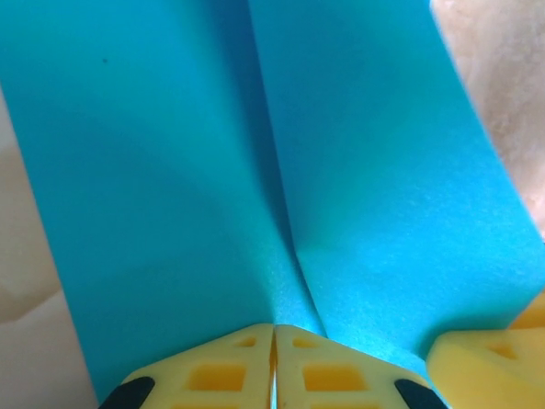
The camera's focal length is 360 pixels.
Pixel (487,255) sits 7 centimetres from the camera.
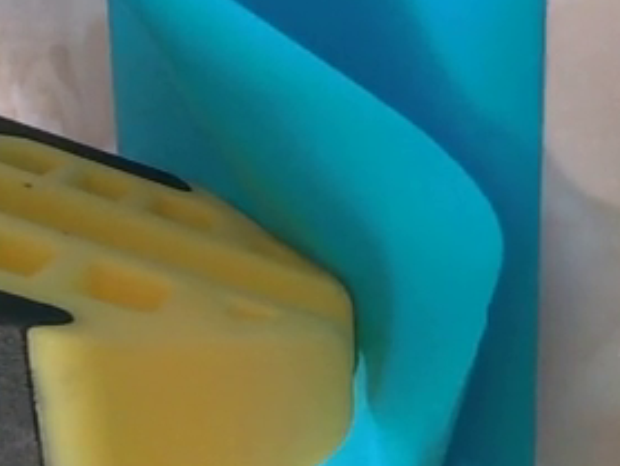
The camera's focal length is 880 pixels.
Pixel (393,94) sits 10 centimetres from the camera.
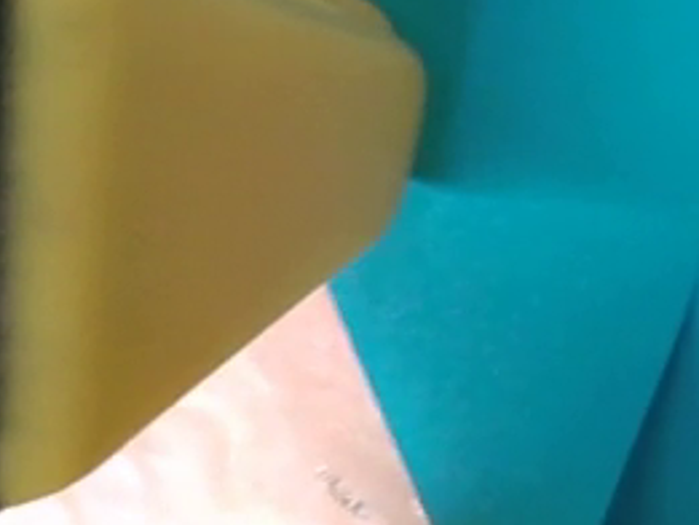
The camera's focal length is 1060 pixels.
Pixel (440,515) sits 10 centimetres from the camera.
